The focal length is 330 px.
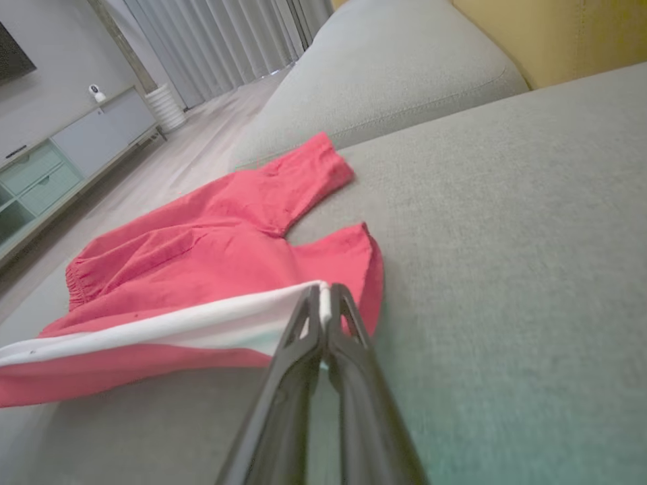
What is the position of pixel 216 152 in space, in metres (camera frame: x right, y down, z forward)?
(-0.661, -0.555, 2.101)

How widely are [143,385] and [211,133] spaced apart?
262.7cm

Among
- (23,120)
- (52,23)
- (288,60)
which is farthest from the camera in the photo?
(288,60)

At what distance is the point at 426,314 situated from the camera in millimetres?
178

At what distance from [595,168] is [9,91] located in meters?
3.248

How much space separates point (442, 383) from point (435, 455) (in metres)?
0.031

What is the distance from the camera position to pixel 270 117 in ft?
2.370

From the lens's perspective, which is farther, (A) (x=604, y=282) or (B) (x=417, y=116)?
(B) (x=417, y=116)

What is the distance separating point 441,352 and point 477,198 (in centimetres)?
11.9

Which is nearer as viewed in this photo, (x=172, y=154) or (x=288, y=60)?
(x=172, y=154)

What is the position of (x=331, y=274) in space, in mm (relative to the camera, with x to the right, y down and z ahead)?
(5, 19, 196)

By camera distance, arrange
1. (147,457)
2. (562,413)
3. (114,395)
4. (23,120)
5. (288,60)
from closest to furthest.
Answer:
(562,413), (147,457), (114,395), (23,120), (288,60)

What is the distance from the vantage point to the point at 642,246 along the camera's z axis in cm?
15.9

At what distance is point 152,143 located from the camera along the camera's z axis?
322.3 centimetres

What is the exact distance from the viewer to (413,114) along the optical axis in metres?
0.546

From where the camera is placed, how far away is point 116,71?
313.6 centimetres

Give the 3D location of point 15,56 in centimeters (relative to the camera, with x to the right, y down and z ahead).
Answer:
(-212.1, -128.4, 226.5)

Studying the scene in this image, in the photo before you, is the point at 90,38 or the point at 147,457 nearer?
the point at 147,457

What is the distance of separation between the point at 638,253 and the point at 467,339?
3.67 inches

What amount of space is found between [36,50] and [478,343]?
139.76 inches

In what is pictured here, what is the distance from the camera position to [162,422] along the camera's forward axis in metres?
0.197

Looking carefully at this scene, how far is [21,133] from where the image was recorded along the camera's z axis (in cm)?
227.0

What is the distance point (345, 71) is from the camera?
0.729 metres
